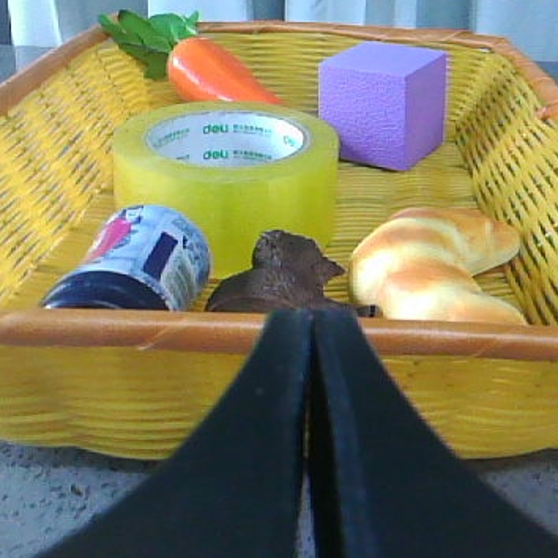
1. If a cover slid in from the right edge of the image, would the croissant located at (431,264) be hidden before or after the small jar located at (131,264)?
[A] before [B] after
A
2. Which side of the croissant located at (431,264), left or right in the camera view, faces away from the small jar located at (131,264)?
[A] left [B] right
B
